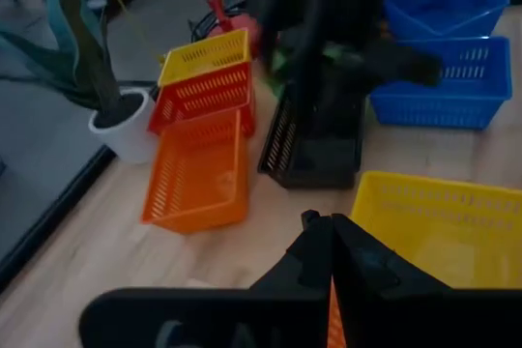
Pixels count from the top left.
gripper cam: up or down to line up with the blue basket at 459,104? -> up
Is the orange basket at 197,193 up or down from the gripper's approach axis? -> down
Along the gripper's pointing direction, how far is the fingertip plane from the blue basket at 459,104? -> 26.0 cm
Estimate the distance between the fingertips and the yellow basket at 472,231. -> 24.9 cm
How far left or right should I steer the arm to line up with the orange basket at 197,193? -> left by 15.8 cm
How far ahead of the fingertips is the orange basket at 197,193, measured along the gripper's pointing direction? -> 29.2 cm
